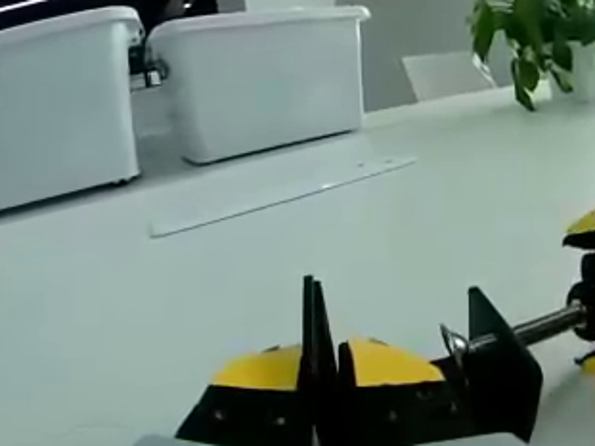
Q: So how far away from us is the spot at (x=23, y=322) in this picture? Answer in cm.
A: Somewhere near 21.2 cm.
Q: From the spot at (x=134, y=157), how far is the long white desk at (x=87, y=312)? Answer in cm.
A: My estimate is 44.9 cm.
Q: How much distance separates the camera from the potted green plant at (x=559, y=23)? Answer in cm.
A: The depth is 54.8 cm.
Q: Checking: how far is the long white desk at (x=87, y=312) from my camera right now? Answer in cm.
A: Close to 22.3 cm.
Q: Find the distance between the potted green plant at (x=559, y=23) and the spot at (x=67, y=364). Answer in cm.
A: It comes to 81.8 cm.
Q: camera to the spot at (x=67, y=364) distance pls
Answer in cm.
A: Roughly 17.1 cm.
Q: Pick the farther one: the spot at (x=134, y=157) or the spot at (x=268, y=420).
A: It's the spot at (x=134, y=157).
